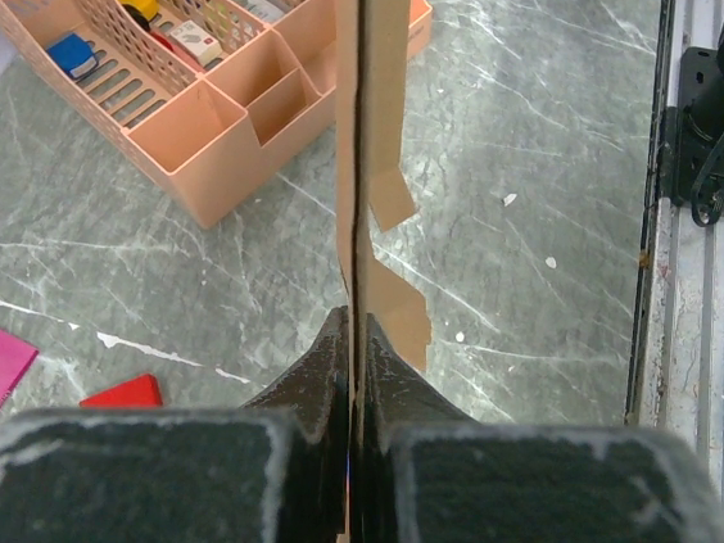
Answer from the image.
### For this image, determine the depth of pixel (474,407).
39.0 cm

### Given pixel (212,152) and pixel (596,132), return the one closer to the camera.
Pixel (212,152)

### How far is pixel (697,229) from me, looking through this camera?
44.2 cm

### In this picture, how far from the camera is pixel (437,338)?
41.4 cm

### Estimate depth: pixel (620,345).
40.4 cm

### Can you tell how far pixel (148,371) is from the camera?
41.4 cm

